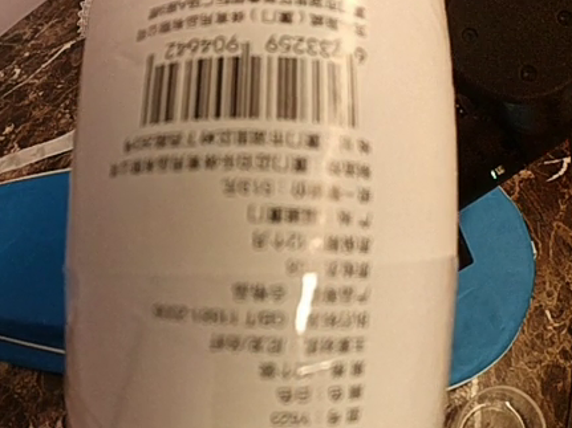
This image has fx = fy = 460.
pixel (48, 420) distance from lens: 0.23 m.
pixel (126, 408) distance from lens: 0.05 m.
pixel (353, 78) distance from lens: 0.05 m.
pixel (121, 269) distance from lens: 0.05 m.
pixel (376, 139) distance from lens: 0.05 m.
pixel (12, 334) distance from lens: 0.24 m.
